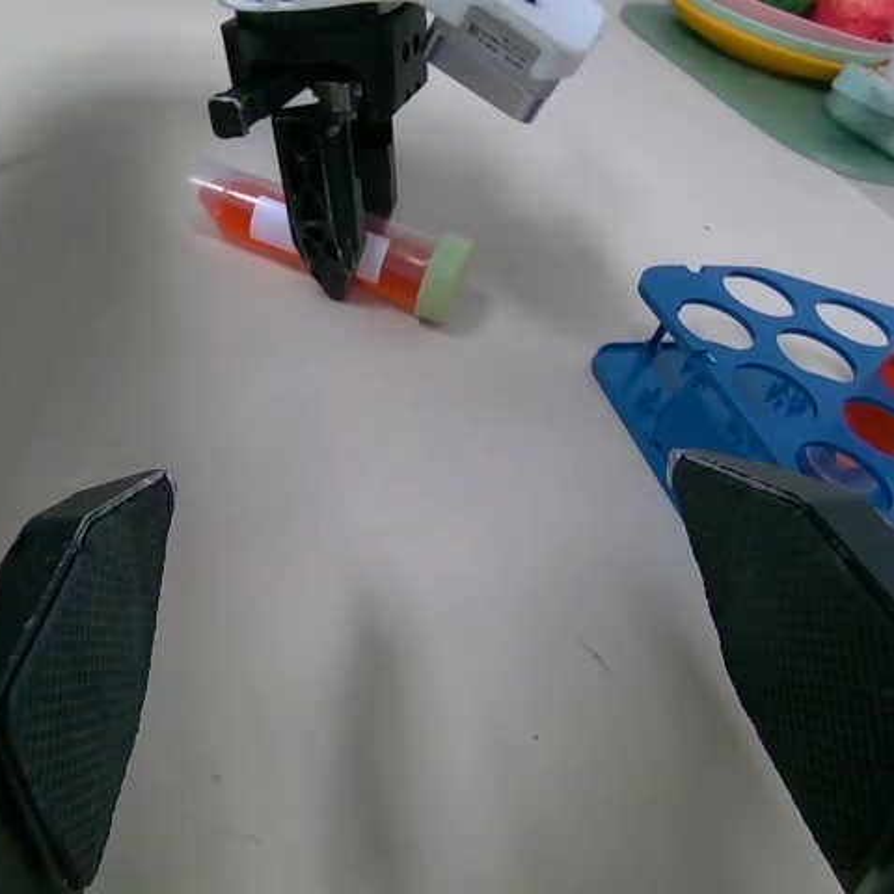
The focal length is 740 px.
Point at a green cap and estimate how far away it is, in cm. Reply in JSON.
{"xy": [447, 261], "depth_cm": 27.7}
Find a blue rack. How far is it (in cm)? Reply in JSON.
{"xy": [684, 392], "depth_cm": 24.7}
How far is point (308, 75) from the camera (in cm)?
23.7
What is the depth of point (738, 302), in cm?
26.9
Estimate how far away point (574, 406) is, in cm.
27.6
